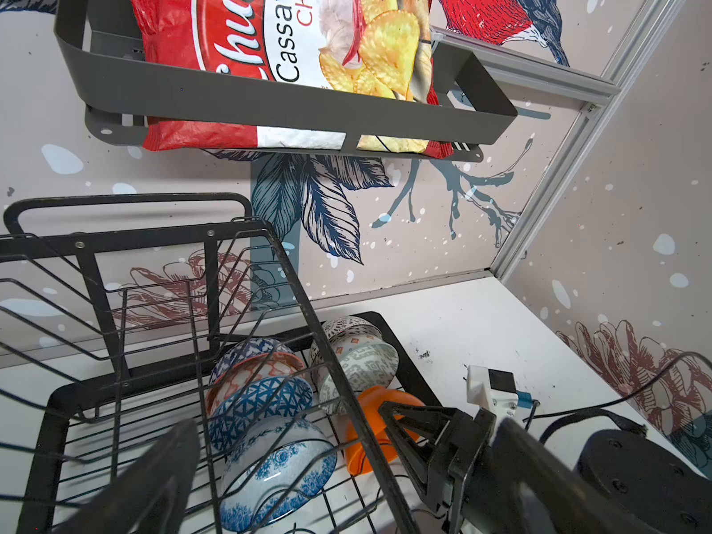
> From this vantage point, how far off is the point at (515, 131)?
0.586 meters
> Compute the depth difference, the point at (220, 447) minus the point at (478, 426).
0.051 meters
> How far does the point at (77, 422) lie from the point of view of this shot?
0.327 meters
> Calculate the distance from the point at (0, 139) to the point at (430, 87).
0.436 meters
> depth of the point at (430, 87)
0.312 meters
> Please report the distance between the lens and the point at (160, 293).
0.457 meters
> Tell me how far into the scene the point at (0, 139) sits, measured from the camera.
0.281 meters
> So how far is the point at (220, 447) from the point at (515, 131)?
0.671 meters
